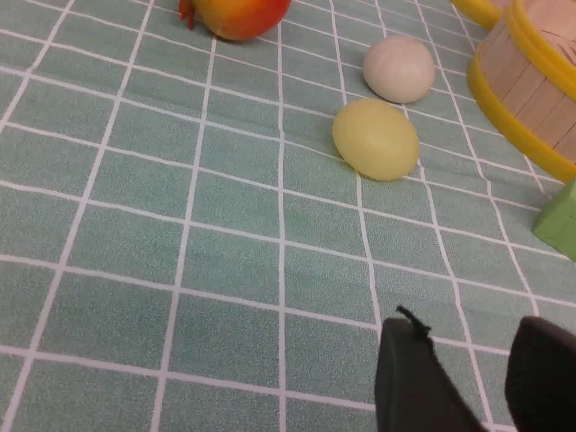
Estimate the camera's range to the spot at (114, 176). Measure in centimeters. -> 26.3 cm
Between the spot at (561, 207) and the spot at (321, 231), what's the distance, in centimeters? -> 15.5 cm
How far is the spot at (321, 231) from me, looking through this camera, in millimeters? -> 290 mm
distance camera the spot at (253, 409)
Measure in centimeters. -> 20.9 cm
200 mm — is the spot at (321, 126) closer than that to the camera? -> no
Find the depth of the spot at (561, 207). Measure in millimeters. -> 339 mm
